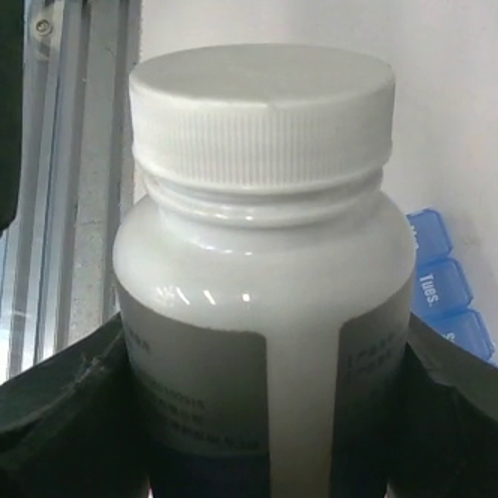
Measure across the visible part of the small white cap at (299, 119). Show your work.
Real size: about 3.6 cm
Opposite edges: (132, 119), (390, 119)
Apparent size = 390 - 132 = 258 px
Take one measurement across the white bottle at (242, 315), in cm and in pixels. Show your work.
Real size: about 4.5 cm
Opposite edges: (123, 315), (407, 315)
Apparent size = 407 - 123 = 284 px
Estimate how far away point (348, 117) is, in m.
0.07
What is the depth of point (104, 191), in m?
0.38
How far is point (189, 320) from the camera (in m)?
0.08
